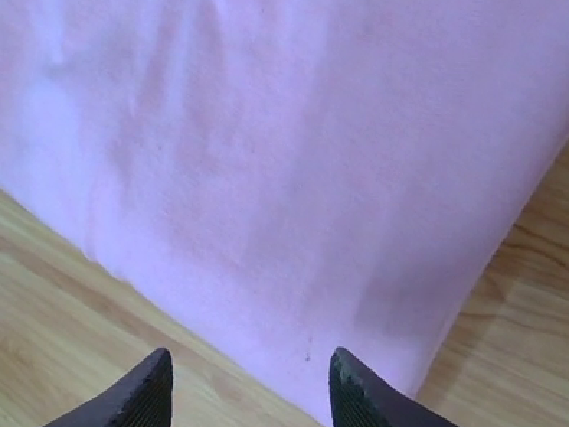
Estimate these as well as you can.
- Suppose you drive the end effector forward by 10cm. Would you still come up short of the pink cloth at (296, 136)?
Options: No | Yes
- No
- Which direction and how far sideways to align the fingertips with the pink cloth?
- Right by 1.3cm.
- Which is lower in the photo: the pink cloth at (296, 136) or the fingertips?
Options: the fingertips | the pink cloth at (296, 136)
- the fingertips
